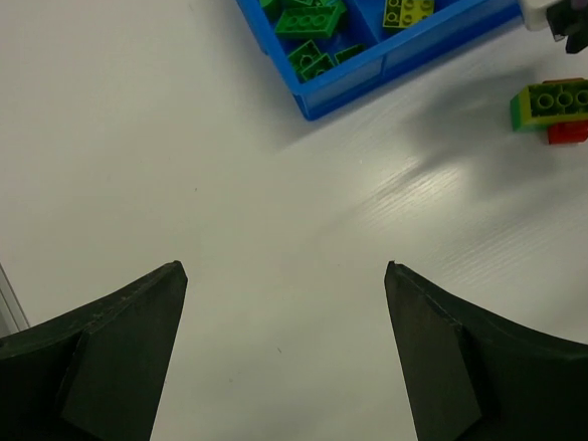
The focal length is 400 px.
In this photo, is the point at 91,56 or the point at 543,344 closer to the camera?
the point at 543,344

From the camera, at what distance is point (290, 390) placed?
0.392m

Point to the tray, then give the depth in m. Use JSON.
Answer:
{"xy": [378, 74], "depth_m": 0.380}

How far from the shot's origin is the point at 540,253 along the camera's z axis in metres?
0.369

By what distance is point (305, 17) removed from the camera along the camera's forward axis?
385 mm

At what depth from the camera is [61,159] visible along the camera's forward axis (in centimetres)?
44.9

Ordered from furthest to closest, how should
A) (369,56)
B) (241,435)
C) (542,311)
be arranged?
(241,435), (542,311), (369,56)

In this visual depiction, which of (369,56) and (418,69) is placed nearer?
(369,56)

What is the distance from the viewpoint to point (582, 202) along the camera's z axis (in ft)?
1.207

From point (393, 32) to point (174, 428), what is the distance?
0.463 meters

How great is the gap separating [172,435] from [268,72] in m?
0.393

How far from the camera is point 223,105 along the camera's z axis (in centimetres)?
42.7

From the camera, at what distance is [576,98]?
339 mm

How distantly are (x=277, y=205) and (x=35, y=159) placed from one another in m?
0.288

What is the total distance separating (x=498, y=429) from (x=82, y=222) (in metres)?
0.460

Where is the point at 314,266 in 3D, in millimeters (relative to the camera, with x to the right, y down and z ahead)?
(20, 47, 399)

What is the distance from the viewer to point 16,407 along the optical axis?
0.062 m

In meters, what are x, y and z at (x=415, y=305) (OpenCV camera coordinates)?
(0.034, 0.024, 0.109)
